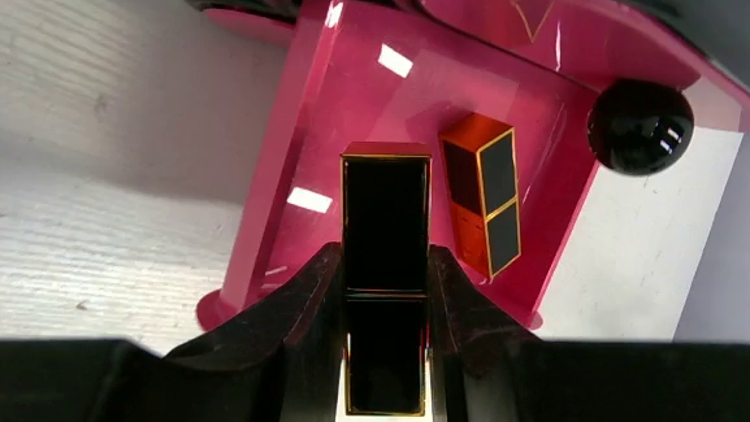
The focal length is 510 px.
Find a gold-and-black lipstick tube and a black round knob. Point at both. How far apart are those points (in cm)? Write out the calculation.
Gold-and-black lipstick tube: at (385, 257), depth ≈ 13.2 cm
Black round knob: at (640, 126), depth ≈ 14.7 cm
Difference in the image plane ≈ 8.2 cm
Depth difference = 14.7 - 13.2 = 1.5 cm
Total distance = √(difference in the image plane² + depth difference²) = √(8.2² + 1.5²) = 8.3 cm
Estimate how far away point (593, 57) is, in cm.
13.4
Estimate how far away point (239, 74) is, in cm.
22.7
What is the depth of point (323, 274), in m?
0.12
